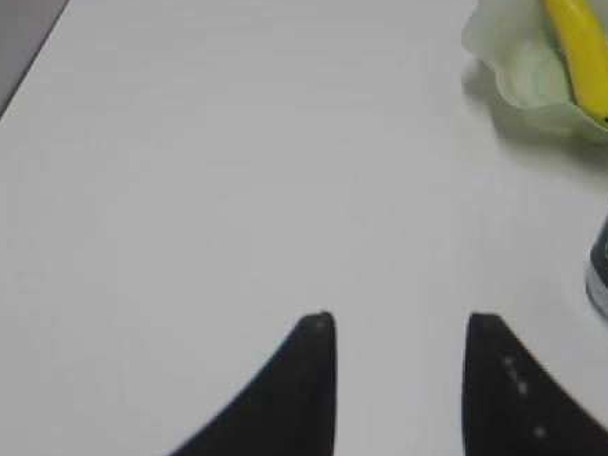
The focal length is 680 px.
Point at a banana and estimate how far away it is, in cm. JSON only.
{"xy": [576, 39], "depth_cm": 53.7}
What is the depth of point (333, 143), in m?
0.50
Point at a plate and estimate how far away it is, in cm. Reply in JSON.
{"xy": [529, 81], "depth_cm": 55.6}
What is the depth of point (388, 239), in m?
0.44
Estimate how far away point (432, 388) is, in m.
0.37
